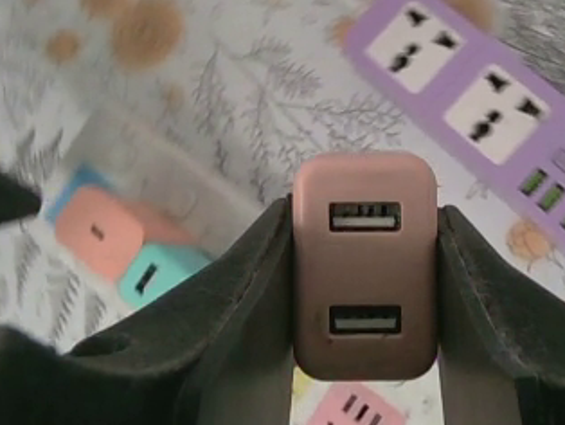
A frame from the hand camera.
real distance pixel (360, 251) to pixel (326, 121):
23.6 cm
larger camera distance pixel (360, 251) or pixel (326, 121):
pixel (326, 121)
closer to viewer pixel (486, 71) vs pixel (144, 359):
pixel (144, 359)
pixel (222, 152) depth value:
37.6 cm
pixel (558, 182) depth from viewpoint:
28.0 cm
